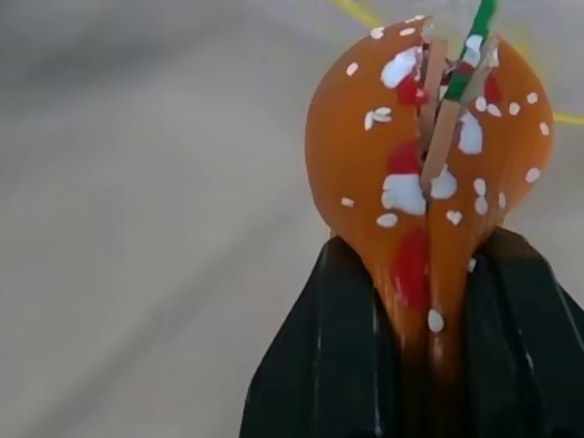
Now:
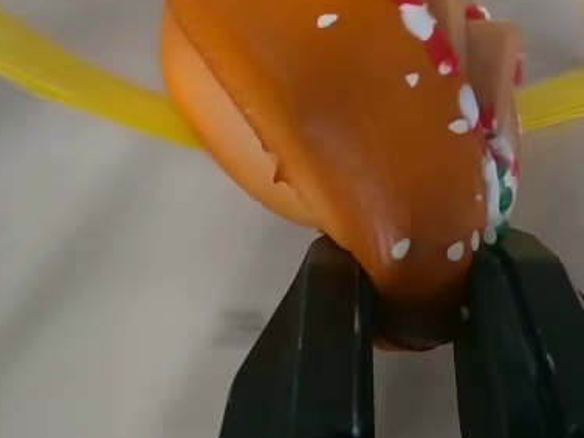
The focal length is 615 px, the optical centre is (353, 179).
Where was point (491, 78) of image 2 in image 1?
moved
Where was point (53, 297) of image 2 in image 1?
out of view
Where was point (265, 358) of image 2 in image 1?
on the gripper
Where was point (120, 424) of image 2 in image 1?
out of view
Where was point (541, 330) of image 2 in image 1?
on the gripper
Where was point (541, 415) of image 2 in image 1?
on the gripper
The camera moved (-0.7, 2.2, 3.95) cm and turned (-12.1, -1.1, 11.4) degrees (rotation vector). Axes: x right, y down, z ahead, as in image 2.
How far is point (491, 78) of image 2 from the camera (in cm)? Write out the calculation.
Same point in image 1: it moved, so can't triangulate
Depth: about 8.3 cm
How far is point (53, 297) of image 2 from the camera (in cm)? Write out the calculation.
Same point in image 1: out of view, so can't triangulate
Depth: about 12.3 cm
